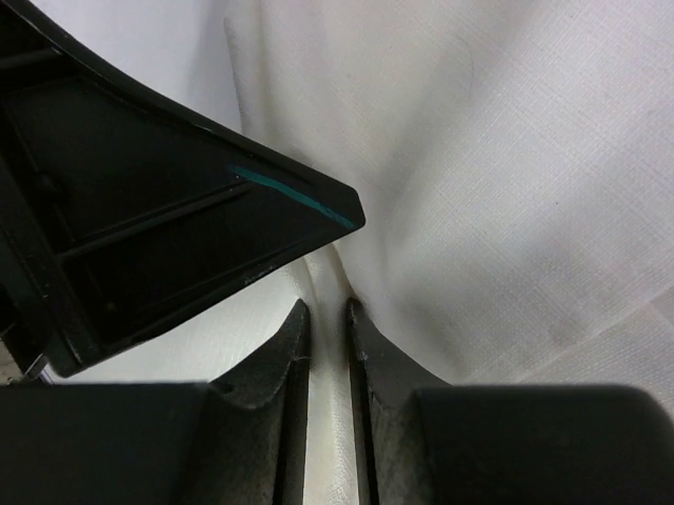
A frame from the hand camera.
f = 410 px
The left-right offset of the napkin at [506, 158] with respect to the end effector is 2 in to the right.
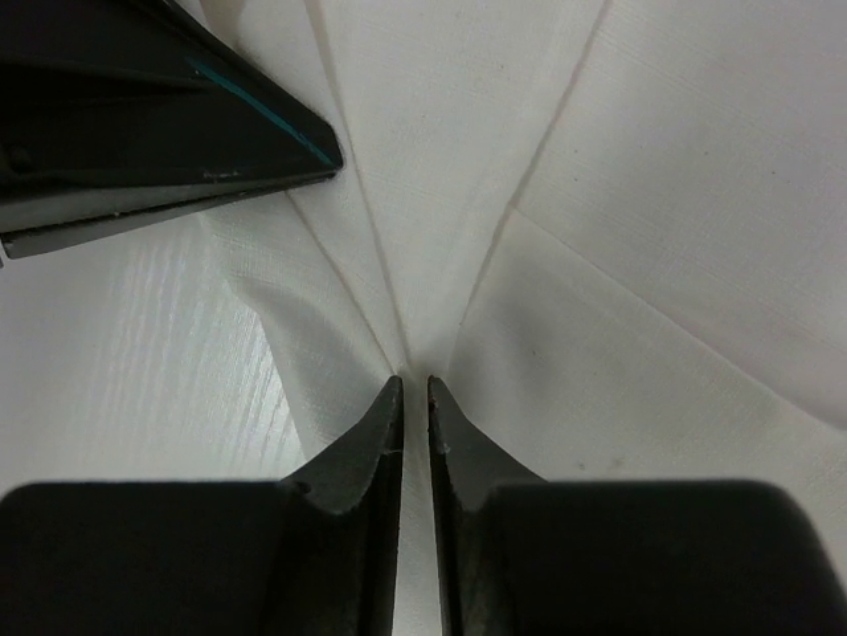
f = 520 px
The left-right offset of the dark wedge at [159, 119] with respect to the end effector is 2 in to the left.
